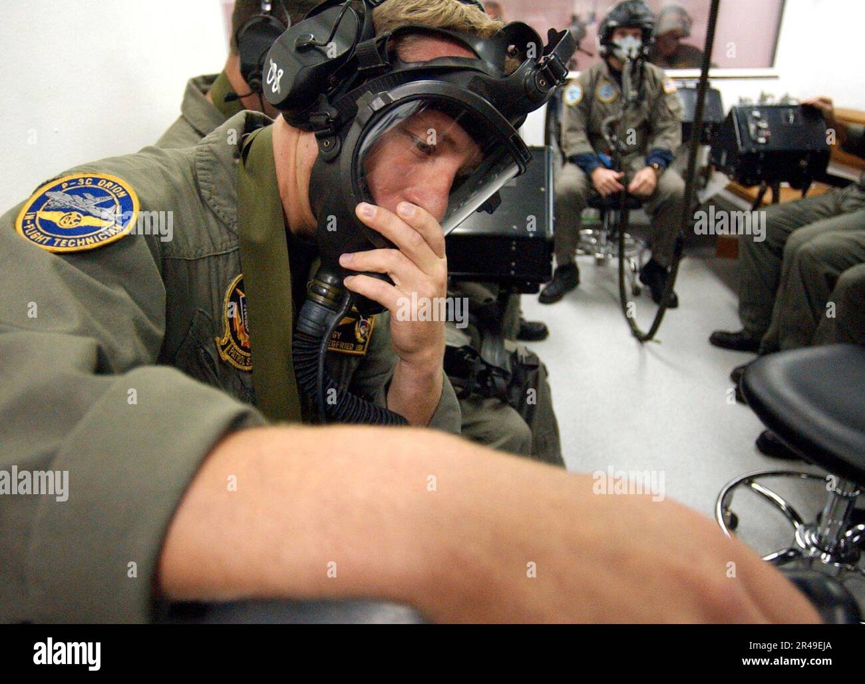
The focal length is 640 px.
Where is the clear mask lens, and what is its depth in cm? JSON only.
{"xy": [432, 160], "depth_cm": 57.9}
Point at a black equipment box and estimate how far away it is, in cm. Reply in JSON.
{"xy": [510, 233], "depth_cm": 95.9}
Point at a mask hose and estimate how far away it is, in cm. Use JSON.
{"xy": [316, 351], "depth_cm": 56.7}
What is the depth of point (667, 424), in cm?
127.7
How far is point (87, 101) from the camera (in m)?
0.822
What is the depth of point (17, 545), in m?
0.288
